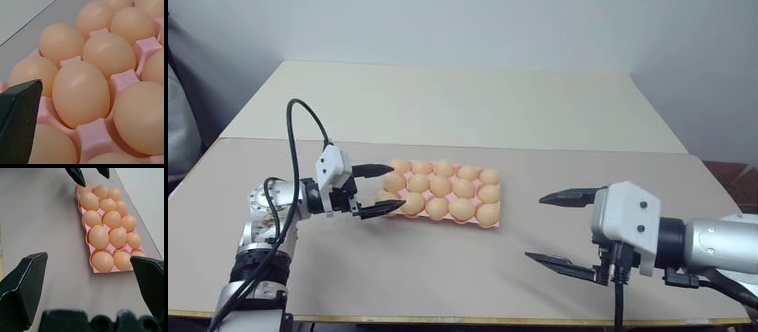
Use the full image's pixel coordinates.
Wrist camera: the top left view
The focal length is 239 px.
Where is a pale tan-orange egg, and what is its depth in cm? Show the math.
Location: (80, 92)
Opposite edges: (68, 63), (91, 121)
Size in pixels = sqrt((91 - 68)**2 + (121 - 63)**2) = 62 px
Actual size ~ 4.0 cm
Distance from the camera = focal length * actual size / size in pixels = 239 * 4.0 / 62 = 15.4 cm
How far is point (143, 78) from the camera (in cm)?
16.7
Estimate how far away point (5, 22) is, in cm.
31.3
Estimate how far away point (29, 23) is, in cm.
30.5
